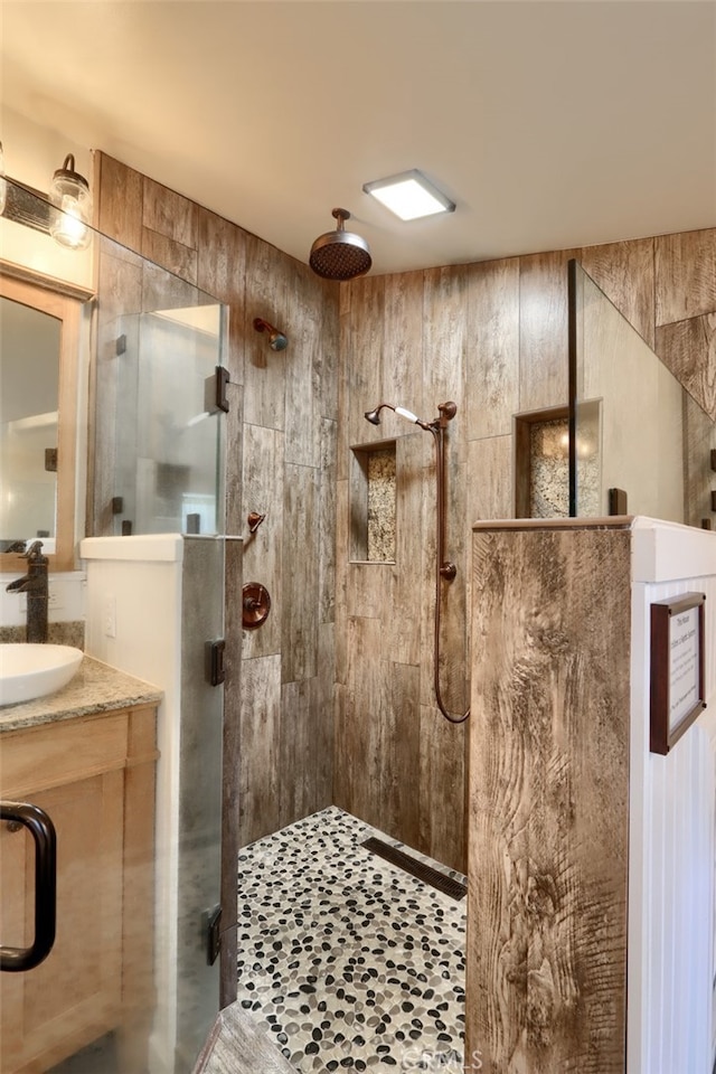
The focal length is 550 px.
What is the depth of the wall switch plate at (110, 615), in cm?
154.9
